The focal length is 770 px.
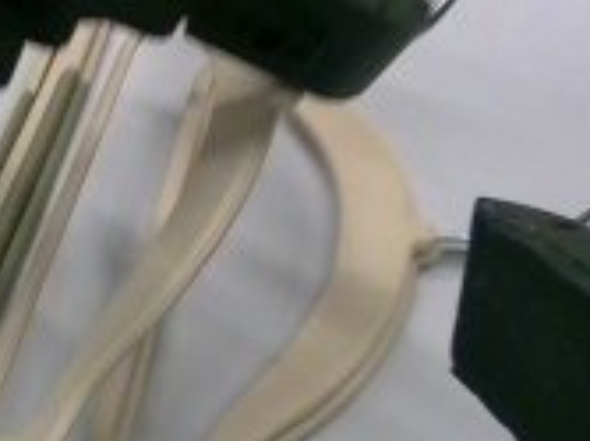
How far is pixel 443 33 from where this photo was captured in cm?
27.9

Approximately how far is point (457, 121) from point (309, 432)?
0.371ft

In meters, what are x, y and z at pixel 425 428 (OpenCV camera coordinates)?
(0.028, 0.046, 0.182)

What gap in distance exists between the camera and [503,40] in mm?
273

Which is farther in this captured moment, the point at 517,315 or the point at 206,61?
the point at 206,61

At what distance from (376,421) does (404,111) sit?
0.107 m

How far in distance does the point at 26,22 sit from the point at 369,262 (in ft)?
0.399

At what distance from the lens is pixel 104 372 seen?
19.5 cm

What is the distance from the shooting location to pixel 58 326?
0.205 m

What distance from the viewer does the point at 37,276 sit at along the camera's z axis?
217mm

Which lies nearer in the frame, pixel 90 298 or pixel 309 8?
pixel 309 8

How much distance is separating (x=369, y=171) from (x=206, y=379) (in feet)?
0.266

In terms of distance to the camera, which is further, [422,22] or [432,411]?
[432,411]

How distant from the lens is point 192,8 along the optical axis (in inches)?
5.25

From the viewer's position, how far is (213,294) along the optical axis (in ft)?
0.688

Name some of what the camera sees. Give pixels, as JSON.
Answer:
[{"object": "cream hanger bodies", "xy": [291, 358]}]

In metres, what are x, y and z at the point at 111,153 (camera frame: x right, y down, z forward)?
(-0.061, -0.023, 0.252)

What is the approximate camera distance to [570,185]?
22.8 centimetres
